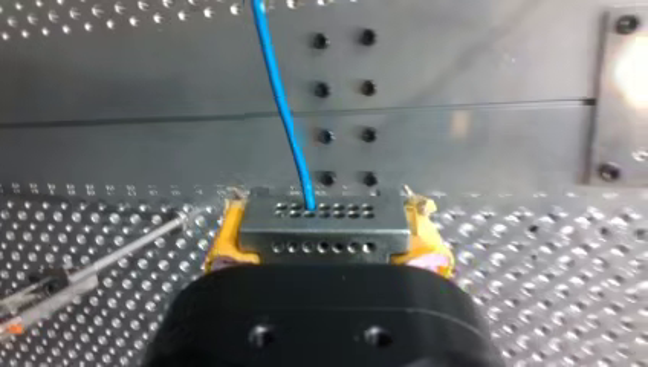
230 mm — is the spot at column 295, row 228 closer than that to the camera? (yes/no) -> Yes
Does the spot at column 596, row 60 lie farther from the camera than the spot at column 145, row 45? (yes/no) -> No
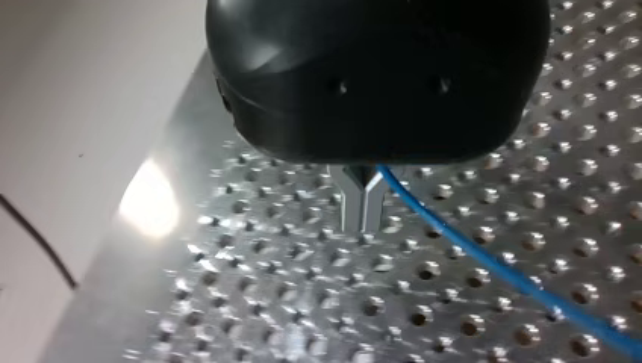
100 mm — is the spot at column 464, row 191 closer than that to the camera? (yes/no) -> No
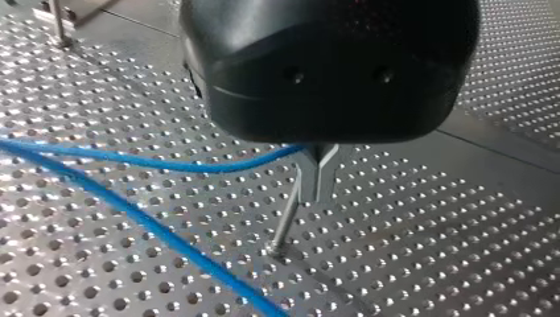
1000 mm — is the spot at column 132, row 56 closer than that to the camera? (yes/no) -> Yes
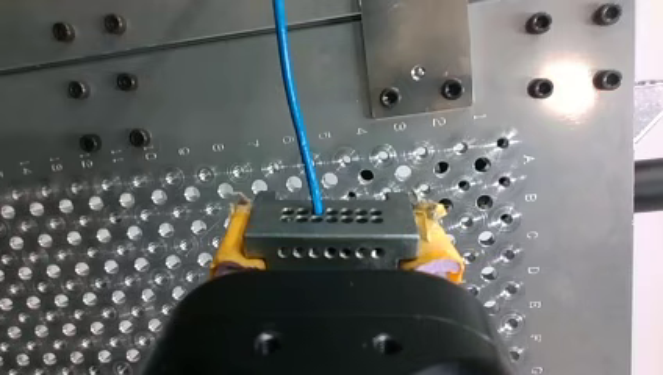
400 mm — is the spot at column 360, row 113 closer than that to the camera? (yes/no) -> Yes
